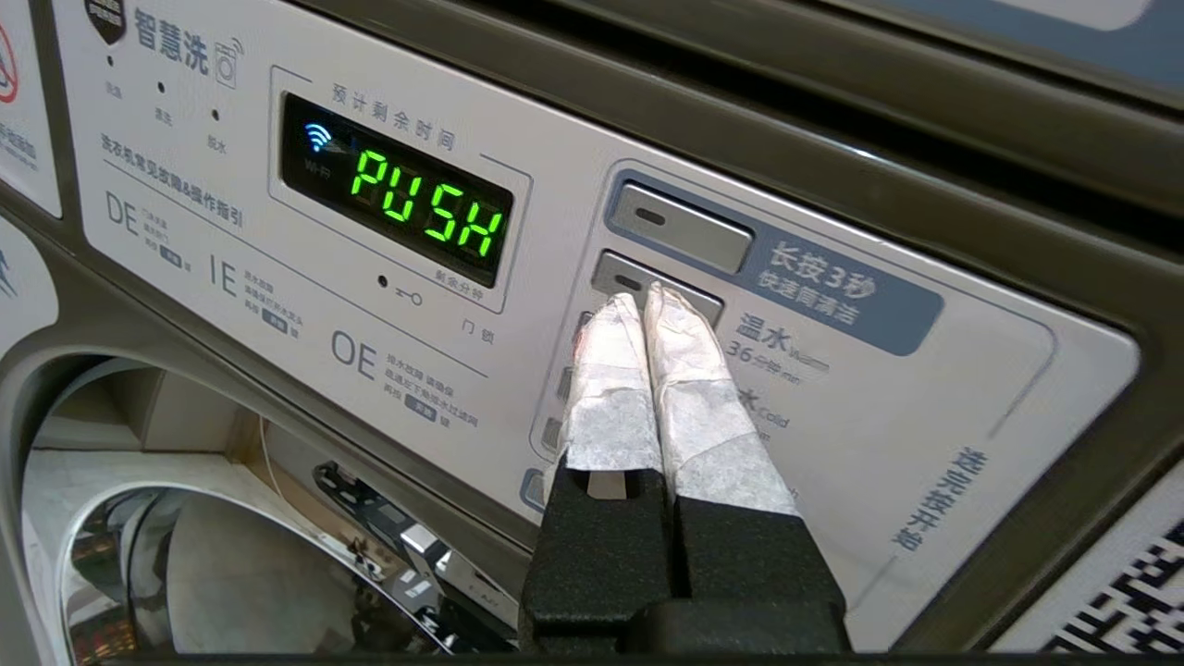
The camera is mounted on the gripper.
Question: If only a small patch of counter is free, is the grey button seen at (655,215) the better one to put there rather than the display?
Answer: Yes.

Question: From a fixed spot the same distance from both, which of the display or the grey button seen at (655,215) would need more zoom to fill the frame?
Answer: The grey button.

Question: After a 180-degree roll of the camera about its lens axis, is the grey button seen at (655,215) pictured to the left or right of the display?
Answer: Left.

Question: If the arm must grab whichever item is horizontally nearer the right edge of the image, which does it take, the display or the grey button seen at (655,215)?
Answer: The grey button.

